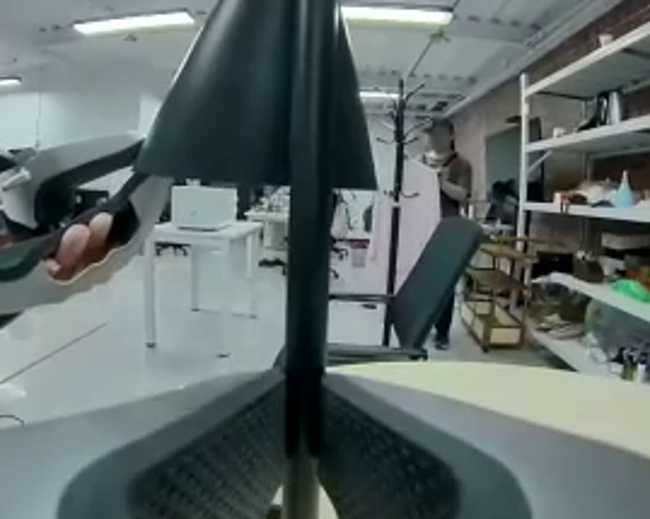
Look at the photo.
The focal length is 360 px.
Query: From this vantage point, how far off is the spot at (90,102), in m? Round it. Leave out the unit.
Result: 4.26
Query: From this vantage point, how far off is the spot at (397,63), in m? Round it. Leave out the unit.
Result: 4.24
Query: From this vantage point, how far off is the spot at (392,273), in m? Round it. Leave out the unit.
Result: 2.32
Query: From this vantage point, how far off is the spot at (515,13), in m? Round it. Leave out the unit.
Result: 2.86
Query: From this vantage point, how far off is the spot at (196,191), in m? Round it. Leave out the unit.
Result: 2.12
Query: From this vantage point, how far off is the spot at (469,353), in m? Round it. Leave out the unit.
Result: 2.46
